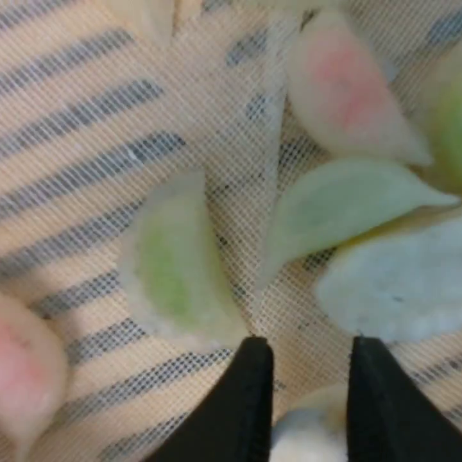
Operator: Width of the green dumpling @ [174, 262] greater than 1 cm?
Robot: yes
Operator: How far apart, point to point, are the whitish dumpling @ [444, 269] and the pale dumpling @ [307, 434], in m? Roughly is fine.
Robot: 0.05 m
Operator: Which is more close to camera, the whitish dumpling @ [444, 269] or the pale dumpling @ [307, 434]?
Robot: the pale dumpling
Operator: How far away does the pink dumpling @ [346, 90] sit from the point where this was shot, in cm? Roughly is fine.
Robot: 14 cm
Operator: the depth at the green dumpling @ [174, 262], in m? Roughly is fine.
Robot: 0.14 m
